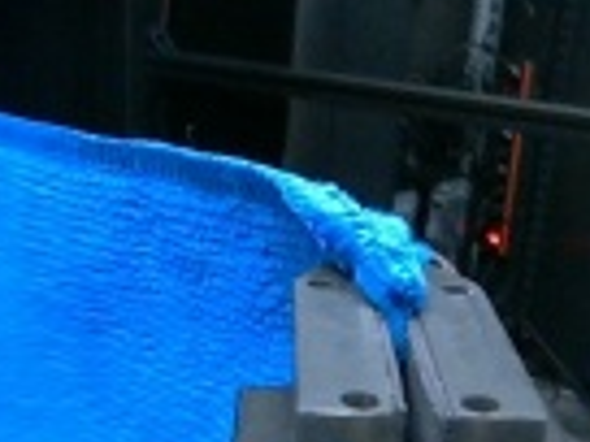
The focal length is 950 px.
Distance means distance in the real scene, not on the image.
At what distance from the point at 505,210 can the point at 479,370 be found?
2.111 metres

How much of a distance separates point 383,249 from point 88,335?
0.071 metres

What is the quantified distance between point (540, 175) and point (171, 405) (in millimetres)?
2024

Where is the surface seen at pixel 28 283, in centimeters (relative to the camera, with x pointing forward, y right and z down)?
(16.3, -4.6, 1.1)

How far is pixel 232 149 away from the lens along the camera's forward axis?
1723 millimetres

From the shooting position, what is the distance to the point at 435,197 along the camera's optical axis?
80.81 inches

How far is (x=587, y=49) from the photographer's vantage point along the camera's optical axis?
191.2 cm

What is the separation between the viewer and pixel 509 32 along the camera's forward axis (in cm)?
216.9

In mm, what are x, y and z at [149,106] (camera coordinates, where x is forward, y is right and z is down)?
(1665, -252, -196)

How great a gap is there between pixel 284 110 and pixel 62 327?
5.020 ft

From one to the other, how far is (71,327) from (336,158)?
1.540m

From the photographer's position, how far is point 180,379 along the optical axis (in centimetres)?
14.4

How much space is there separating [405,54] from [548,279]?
0.614 meters

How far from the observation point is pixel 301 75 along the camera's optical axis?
1425mm

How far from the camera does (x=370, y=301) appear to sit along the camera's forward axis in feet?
0.329

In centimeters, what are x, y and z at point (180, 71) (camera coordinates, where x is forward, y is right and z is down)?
(158.8, -18.9, -24.4)

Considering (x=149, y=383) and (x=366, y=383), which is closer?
(x=366, y=383)

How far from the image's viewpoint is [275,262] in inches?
4.98

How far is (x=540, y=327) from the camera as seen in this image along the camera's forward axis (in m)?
2.061
